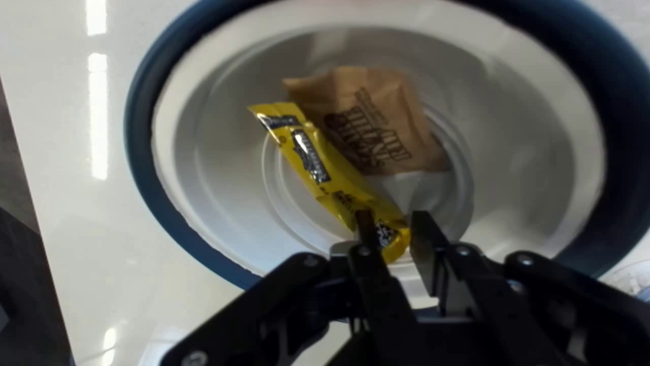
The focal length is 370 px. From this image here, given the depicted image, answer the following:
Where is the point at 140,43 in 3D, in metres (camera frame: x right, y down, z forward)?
(-0.086, -0.066, 0.173)

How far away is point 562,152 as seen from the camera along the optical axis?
12.5cm

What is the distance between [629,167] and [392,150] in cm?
7.4

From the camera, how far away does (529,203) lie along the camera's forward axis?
147 mm

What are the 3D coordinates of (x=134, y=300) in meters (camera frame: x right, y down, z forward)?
(-0.214, 0.129, 0.415)

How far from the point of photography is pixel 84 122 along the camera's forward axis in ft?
0.717

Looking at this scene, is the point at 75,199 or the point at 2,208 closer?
the point at 75,199

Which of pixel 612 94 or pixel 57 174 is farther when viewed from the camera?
pixel 57 174

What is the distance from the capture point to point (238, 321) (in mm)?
91

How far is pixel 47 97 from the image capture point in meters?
0.209

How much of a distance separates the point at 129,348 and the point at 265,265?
521mm

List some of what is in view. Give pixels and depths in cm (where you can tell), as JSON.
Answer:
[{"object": "white lid", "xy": [304, 213], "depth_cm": 18.5}, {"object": "yellow packet", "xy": [325, 162]}, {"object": "brown packet", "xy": [376, 122], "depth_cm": 12.6}]

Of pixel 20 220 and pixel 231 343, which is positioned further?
pixel 20 220

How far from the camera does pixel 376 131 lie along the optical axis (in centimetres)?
12.9

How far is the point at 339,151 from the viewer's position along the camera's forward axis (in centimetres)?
14.5

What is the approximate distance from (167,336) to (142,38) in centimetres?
43.8

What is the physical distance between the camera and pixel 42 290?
2.384m

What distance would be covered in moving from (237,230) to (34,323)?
3523mm
